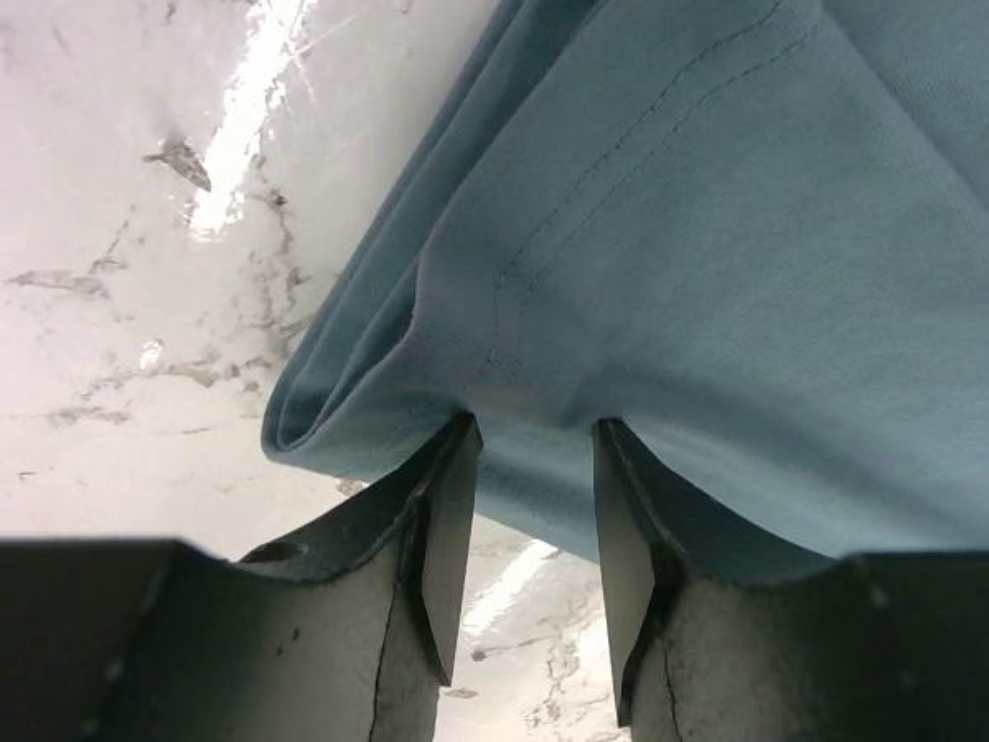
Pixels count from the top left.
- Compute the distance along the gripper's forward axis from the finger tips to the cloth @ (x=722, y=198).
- 2.7 centimeters along the approach axis.
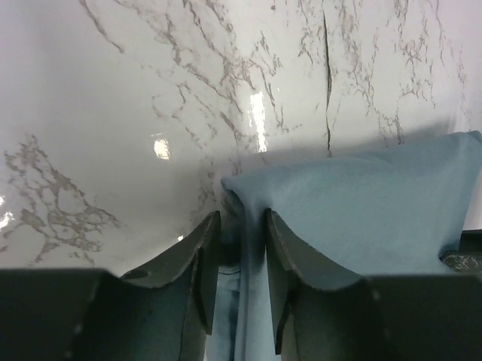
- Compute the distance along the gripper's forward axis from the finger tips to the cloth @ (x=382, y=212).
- 3.5 centimeters along the approach axis.
